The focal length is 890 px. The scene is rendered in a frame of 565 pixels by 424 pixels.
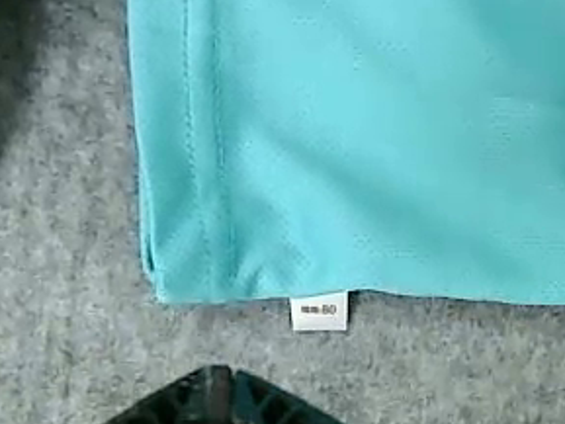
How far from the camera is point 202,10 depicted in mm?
207

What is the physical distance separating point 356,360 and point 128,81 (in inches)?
3.50

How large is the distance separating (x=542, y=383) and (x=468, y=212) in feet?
0.160

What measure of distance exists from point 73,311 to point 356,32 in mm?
98

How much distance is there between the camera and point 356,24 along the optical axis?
207 mm

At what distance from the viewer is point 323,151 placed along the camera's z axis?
21.2cm

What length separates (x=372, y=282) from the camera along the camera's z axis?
0.216m

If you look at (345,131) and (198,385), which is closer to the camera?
(198,385)

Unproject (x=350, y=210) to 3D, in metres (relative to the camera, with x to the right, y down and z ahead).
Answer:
(0.016, 0.000, 0.214)

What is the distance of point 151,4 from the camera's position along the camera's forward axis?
20.7 cm

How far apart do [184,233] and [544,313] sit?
91 mm

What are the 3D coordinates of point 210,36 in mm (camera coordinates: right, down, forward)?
(-17, -41, 208)

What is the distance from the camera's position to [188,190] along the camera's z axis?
21.2 centimetres

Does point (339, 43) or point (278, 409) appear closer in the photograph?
point (278, 409)

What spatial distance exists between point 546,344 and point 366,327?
0.045m

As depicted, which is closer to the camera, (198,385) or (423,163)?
(198,385)

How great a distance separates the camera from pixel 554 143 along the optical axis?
211 mm

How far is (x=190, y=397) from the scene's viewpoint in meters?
0.124

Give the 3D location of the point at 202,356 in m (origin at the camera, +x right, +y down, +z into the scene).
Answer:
(-0.020, 0.037, 0.224)

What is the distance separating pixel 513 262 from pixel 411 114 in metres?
0.044

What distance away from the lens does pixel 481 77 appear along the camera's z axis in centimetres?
20.9
